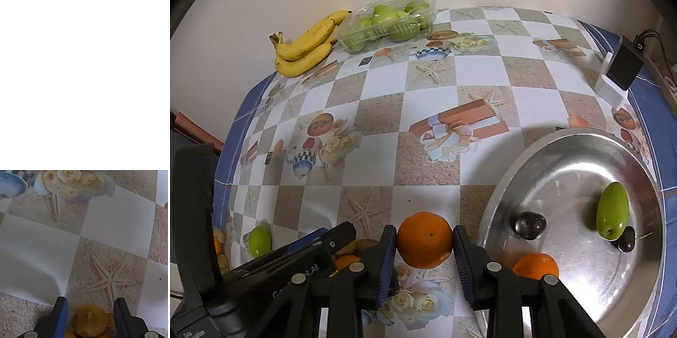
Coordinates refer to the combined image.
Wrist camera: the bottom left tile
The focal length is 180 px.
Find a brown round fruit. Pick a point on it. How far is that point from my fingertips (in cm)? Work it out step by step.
Where the fingertips would meet: pixel (88, 301), depth ≈ 13.1 cm
Brown round fruit: pixel (89, 320), depth ≈ 12.0 cm
Ahead = object depth - fingertip depth = 12.0 - 13.1 = -1.1 cm
Right of the fingertips ≈ 0.1 cm
Down from the fingertips ≈ 1.1 cm
Distance = √(ahead² + right² + down²) = √((-1.1)² + 0.1² + 1.1²) = 1.6 cm
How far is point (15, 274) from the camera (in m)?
0.132
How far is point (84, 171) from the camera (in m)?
0.162
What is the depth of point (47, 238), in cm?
14.3
